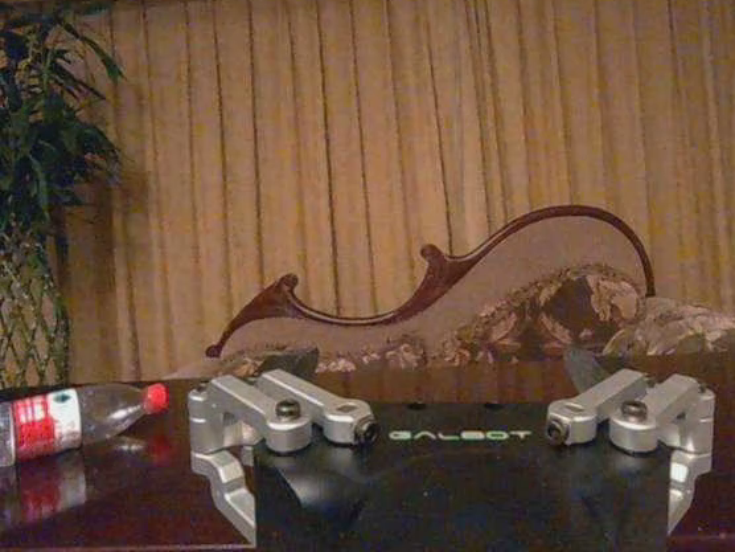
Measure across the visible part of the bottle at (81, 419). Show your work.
Physical size ≈ 5.9 cm
Edges: (73, 388), (87, 442)
Apparent size = √((87 − 73)² + (442 − 388)²) = 56 px
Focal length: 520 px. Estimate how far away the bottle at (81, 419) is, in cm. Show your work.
Distance = focal length × physical size ÷ apparent size = 520 × 5.9 ÷ 56 = 54.8 cm
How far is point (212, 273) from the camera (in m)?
2.57
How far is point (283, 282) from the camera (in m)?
2.00
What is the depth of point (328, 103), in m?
2.51
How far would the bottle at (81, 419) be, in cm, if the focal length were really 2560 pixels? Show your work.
Distance = focal length × physical size ÷ apparent size = 2560 × 5.9 ÷ 56 = 269.7 cm
